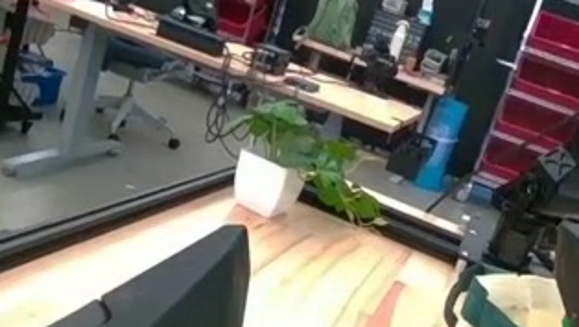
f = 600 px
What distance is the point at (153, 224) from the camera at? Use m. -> 0.621 m
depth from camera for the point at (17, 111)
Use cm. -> 324.2 cm
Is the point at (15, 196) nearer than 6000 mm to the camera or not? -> Yes
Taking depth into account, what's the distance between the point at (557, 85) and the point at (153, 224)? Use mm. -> 3787 mm
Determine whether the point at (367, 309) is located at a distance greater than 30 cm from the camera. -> Yes
